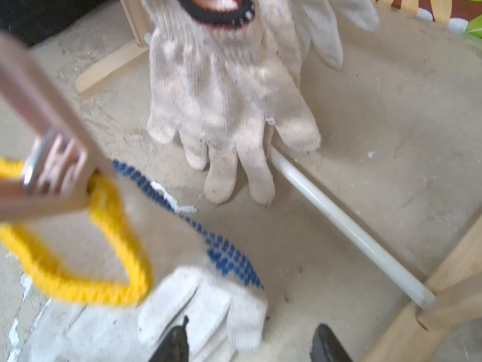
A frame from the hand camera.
From the jaws, how far left or right is the glove at (224,88) in inches? Answer in a sentence.
Answer: The left-right offset of the glove at (224,88) with respect to the end effector is 0.7in left.
Estimate the distance between the camera and the glove at (224,88). Give it in inches. Answer in a sentence.
Answer: Along the camera's viewing axis, the glove at (224,88) is 7.6in out.
In the image, to point at the glove at (224,88), up or down for the end effector? Answer in a sentence.
Answer: From the wrist cam's viewpoint, getting the tool on the glove at (224,88) means going up.
